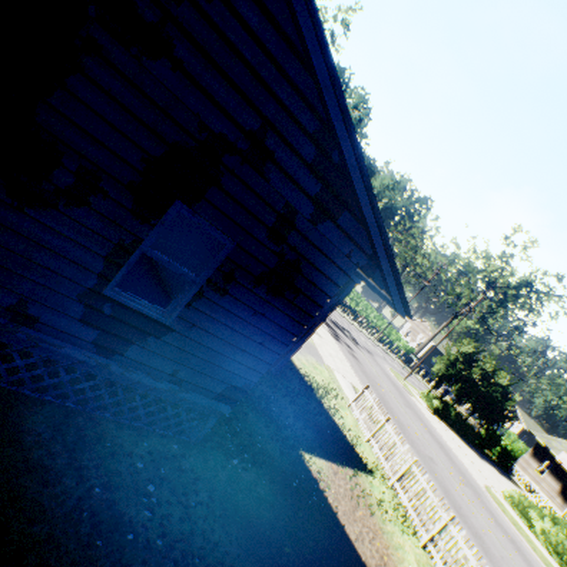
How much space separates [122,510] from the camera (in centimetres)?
597

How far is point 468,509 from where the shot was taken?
18450mm

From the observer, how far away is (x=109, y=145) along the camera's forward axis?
5.71m

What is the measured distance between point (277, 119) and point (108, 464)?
17.2 feet

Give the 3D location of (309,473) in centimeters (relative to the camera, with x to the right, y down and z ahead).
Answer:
(65, 466, 1070)

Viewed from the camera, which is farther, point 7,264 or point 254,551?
point 254,551

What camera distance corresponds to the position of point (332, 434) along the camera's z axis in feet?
46.3

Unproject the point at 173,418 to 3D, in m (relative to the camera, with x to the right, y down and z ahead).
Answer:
(-2.04, 2.59, 8.70)

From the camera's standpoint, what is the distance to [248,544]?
6.94 metres

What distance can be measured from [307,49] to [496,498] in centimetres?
2726

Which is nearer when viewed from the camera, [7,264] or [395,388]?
[7,264]

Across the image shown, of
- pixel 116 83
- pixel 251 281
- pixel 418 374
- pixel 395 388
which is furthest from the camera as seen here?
pixel 418 374

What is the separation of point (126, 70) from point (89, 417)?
189 inches

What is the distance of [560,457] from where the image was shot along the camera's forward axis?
36.4m

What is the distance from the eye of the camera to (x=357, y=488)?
11.8 meters

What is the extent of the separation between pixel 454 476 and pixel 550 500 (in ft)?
73.5

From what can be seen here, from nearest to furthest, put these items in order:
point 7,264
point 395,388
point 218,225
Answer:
point 7,264, point 218,225, point 395,388

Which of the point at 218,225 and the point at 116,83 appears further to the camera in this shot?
the point at 218,225

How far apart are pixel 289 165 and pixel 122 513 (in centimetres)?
516

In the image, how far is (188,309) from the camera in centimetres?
707

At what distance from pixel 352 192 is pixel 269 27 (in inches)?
94.5

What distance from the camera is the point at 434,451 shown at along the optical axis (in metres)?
23.7

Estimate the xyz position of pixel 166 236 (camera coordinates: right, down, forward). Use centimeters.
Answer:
(-309, -117, 1328)
